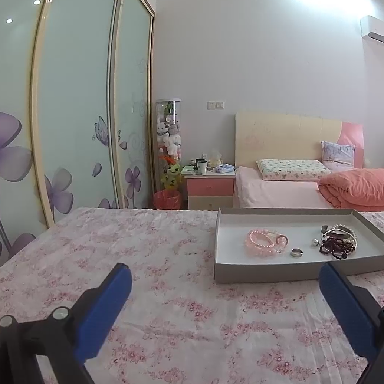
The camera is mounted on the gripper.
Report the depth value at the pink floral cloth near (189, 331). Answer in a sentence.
It's 22.4 cm away.
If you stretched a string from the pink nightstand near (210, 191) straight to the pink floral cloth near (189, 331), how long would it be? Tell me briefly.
Around 189.9 cm, point to point.
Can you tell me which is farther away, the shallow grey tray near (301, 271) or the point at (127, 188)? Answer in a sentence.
The point at (127, 188) is more distant.
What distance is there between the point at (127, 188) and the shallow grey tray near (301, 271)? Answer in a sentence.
It's about 171.0 cm.
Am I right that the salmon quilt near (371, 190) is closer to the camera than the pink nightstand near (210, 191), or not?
Yep.
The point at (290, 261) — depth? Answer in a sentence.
I'd say 33.6 cm.
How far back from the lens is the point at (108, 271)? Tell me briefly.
About 33.9 cm.
